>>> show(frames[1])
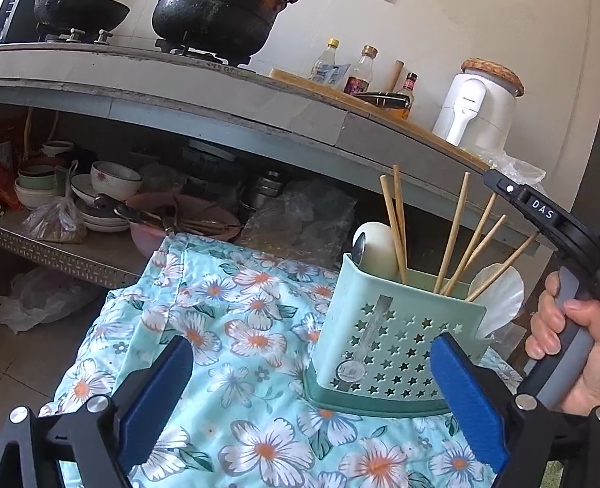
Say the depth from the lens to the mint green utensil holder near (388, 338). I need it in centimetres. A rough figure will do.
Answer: 26
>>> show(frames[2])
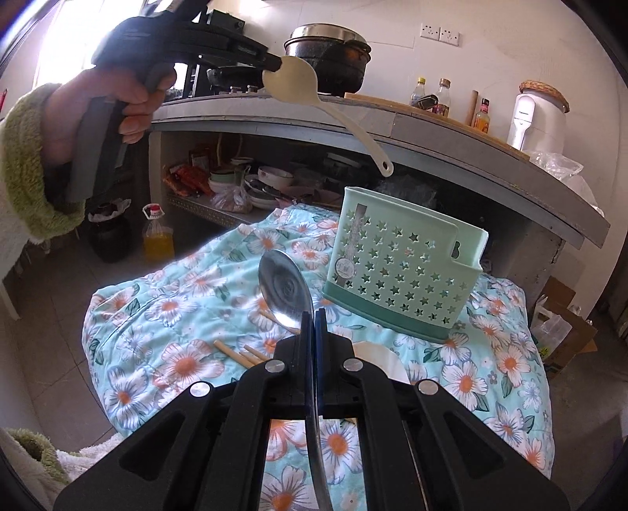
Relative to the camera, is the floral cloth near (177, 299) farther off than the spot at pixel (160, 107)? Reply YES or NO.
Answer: NO.
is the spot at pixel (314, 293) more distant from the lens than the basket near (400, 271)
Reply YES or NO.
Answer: YES.
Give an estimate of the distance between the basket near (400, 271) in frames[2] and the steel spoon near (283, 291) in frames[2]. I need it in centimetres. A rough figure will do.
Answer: 15
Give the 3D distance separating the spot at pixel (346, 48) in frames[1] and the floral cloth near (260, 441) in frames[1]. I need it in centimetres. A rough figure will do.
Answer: 103
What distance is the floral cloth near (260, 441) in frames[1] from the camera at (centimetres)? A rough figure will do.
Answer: 22
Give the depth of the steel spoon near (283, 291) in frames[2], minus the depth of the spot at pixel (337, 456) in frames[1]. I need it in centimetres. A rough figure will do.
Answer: -6
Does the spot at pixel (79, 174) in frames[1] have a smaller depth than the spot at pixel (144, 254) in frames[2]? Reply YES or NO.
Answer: YES.
